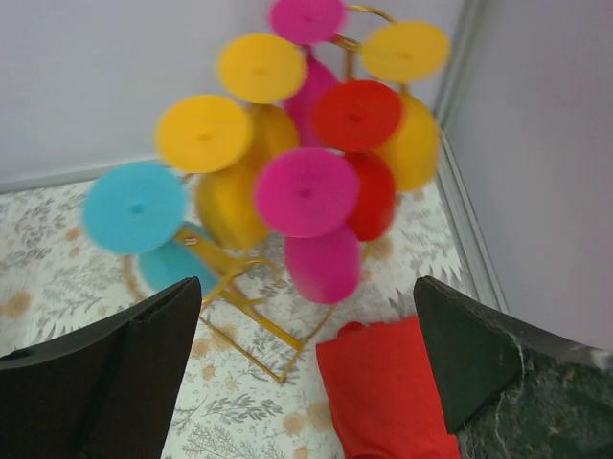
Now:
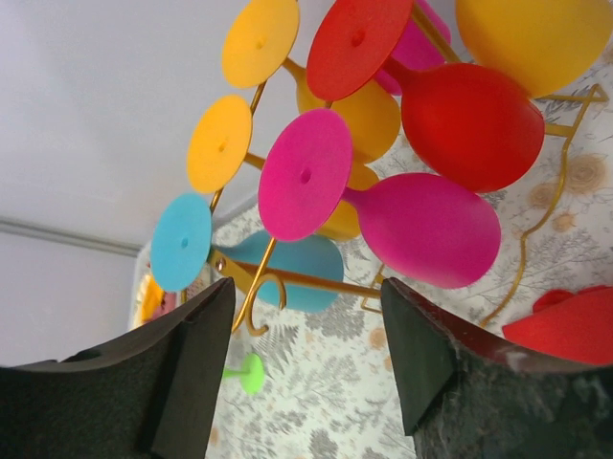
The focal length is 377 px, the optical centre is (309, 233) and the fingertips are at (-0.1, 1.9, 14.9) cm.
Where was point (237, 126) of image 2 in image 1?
[229, 126]
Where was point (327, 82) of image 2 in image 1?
[329, 133]
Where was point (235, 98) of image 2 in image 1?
[229, 102]
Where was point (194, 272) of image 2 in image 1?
[152, 242]
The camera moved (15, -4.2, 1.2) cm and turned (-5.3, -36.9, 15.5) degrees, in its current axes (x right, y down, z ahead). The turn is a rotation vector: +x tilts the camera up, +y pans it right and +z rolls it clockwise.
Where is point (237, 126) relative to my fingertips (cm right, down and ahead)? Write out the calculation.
Same point in image 1: (229, 126)
Lens distortion: small
Corrected for the turn = (229, 126) rotated by (5.3, 36.9, -15.5) degrees = (447, 72)
Shift in x = 447 - 237 = 210 px
Pixels from centre = 447 - 309 = 138 px
Depth = (focal length × move right - pixels from centre × move ahead) / shift = (377 × 15 - 138 × 1.2) / 210 = (5655 - 165.6) / 210 = 5489.4 / 210 = 26.1 cm
Right of the camera = (x - centre x) × depth / focal length = (237 - 309) × 26.1 / 377 = -5.0 cm
Down from the camera = (y - centre y) × depth / focal length = (126 - 233) × 26.1 / 377 = -7.4 cm
From the fingertips = (right, down, depth) - fingertips = (-5.0, -7.4, 26.1) - (-0.1, 1.9, 14.9) = (-4.9, -9.3, 11.2) cm
If I closed now, would that point be between the fingertips? no
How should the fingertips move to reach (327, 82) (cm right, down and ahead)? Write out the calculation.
Same point in image 1: (329, 133)
Lens distortion: small
Corrected for the turn = (329, 133) rotated by (5.3, 36.9, -15.5) degrees = (579, 18)
Shift in x = 579 - 327 = 252 px
Pixels from centre = 579 - 309 = 270 px
Depth = (focal length × move right - pixels from centre × move ahead) / shift = (377 × 15 - 270 × 1.2) / 252 = (5655 - 324) / 252 = 5331 / 252 = 21.2 cm
Right of the camera = (x - centre x) × depth / focal length = (327 - 309) × 21.2 / 377 = 1.0 cm
Down from the camera = (y - centre y) × depth / focal length = (82 - 233) × 21.2 / 377 = -8.5 cm
From the fingertips = (right, down, depth) - fingertips = (1.0, -8.5, 21.2) - (-0.1, 1.9, 14.9) = (1.1, -10.4, 6.3) cm
If I closed now, would that point be between the fingertips? no
